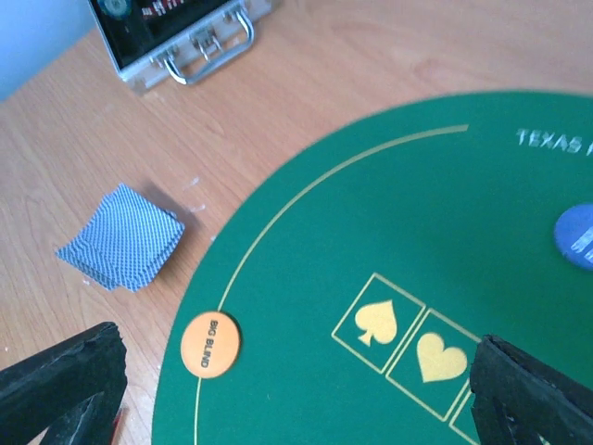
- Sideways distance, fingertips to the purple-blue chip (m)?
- About 0.184 m right, I think.
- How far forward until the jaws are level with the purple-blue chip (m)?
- Approximately 0.140 m.
